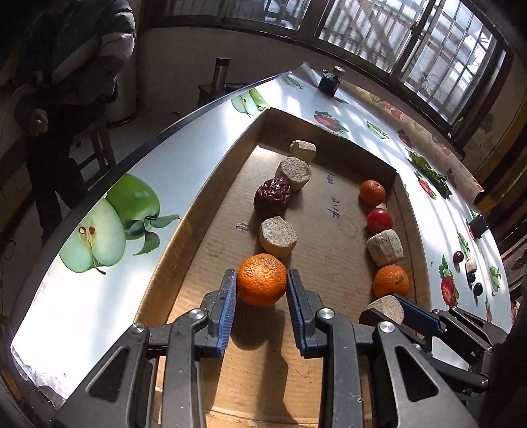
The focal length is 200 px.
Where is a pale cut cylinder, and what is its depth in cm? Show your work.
Pixel: (278, 236)
Opposite edges: (260, 225), (293, 249)
Size in pixels = √((293 − 260)² + (249 − 225)²) = 41 px
Real size ≈ 2.9 cm
Depth = focal length × real size / size in pixels = 200 × 2.9 / 41 = 14.1 cm
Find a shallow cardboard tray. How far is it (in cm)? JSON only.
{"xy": [207, 187], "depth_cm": 13.3}
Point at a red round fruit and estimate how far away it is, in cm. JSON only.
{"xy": [379, 221], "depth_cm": 18.0}
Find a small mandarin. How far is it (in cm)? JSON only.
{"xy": [372, 193], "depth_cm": 20.7}
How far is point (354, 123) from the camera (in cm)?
39.4
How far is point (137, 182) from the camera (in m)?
0.137
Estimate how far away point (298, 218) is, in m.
0.180
